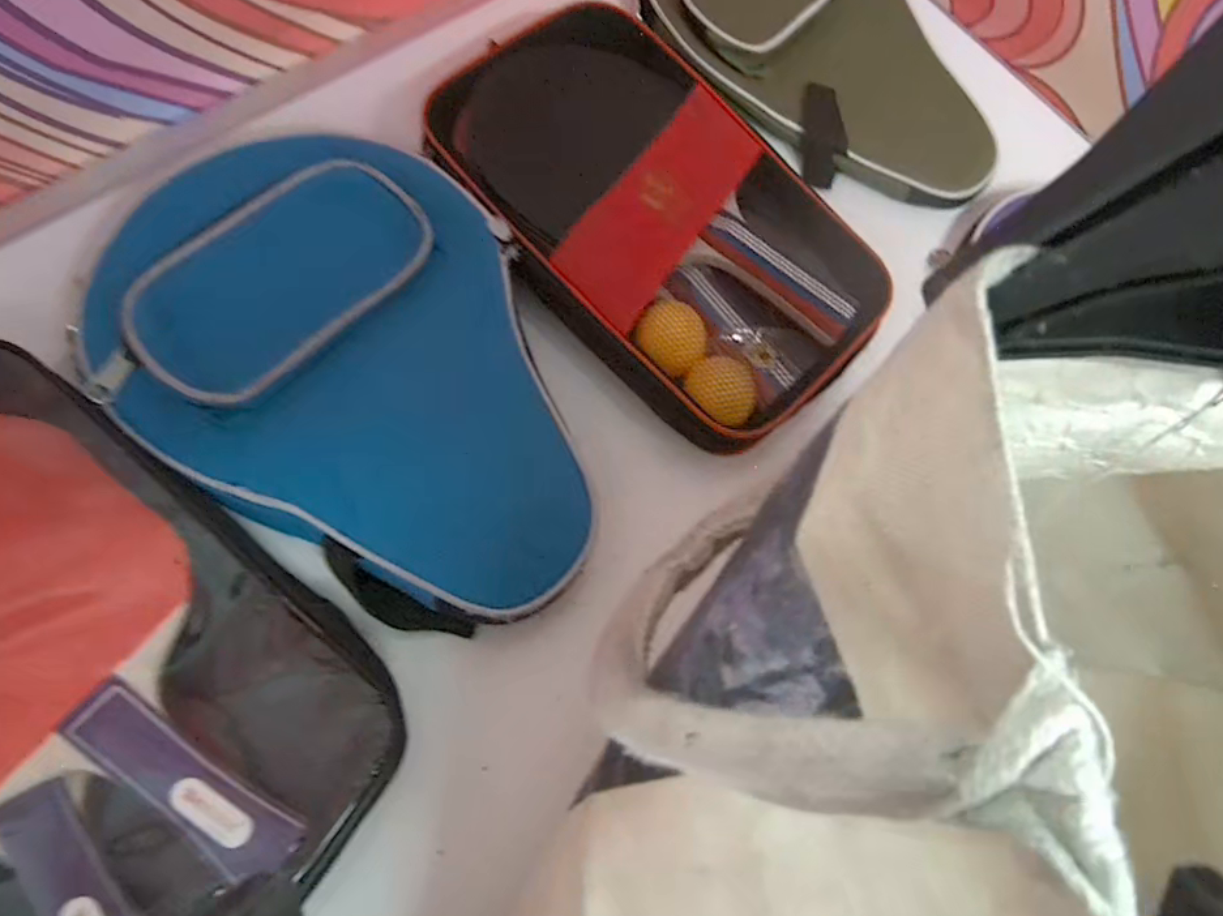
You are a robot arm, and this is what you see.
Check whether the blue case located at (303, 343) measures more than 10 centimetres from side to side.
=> yes
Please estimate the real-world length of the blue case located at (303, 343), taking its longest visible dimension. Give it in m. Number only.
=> 0.277
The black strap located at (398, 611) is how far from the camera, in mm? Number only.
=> 416
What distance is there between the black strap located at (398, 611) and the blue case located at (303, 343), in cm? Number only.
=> 13.2
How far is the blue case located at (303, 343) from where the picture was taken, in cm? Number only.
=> 43.0
